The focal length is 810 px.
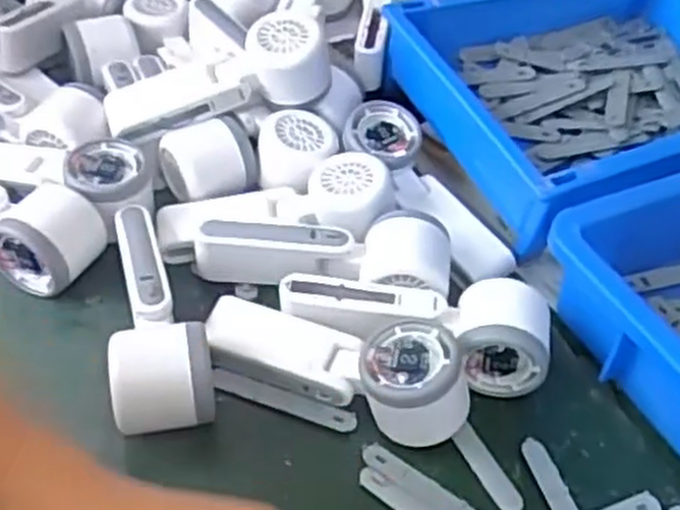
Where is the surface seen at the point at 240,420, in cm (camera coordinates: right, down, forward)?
(-6.0, 10.0, 48.6)

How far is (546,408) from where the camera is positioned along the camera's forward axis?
19.76 inches

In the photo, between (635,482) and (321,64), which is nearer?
(635,482)

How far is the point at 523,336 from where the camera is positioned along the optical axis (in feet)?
1.56

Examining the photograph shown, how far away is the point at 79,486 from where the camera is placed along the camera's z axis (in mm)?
318

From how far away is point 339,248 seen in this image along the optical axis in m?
0.53

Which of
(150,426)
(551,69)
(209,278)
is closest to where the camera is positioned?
(150,426)

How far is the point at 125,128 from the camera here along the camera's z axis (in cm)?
58.8

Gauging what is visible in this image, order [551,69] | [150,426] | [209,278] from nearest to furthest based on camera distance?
[150,426], [209,278], [551,69]

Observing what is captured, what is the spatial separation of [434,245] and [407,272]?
0.03 metres

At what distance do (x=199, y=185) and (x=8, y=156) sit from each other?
0.450ft

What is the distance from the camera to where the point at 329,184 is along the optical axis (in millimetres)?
560

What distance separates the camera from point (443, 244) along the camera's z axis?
530mm

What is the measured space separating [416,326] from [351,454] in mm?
84

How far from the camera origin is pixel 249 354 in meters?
0.50

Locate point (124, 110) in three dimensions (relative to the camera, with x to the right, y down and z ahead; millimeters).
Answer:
(-158, -106, 595)

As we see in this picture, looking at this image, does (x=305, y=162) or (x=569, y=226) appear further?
(x=305, y=162)

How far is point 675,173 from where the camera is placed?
548mm

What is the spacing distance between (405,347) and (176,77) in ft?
0.92

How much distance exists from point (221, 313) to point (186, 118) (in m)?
0.16

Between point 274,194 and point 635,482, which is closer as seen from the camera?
point 635,482

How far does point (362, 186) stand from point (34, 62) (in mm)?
316

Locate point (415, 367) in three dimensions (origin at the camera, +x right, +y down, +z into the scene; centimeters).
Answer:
(4.3, 6.4, 45.5)
